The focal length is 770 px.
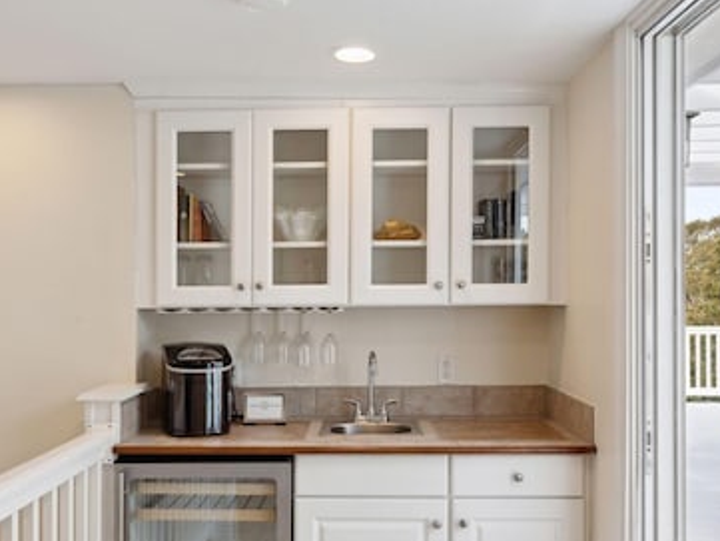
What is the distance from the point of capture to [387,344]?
3.29 metres

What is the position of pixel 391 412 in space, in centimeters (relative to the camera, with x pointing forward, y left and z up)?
(325, -14, -60)

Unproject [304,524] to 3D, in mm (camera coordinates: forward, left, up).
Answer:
(2655, 193, -883)

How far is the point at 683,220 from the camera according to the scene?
2272mm

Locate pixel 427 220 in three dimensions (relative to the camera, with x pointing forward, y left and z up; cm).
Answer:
(301, -27, 19)

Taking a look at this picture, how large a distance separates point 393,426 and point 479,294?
640 mm

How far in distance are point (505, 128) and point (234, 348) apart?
1.44 m

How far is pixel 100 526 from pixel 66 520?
29cm

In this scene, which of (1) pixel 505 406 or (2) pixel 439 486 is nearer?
(2) pixel 439 486

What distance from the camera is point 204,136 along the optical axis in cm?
306

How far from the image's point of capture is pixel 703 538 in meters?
4.00

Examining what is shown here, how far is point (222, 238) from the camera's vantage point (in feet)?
10.0

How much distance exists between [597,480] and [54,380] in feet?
6.73

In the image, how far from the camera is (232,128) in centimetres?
304

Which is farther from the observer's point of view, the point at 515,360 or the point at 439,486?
the point at 515,360

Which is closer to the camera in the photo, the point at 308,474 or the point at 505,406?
the point at 308,474

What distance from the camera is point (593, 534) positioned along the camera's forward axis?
2599mm

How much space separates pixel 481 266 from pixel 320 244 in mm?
638

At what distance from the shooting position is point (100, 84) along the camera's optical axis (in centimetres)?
304

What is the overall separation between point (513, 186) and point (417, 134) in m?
0.43

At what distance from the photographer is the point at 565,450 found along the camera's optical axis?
2609mm
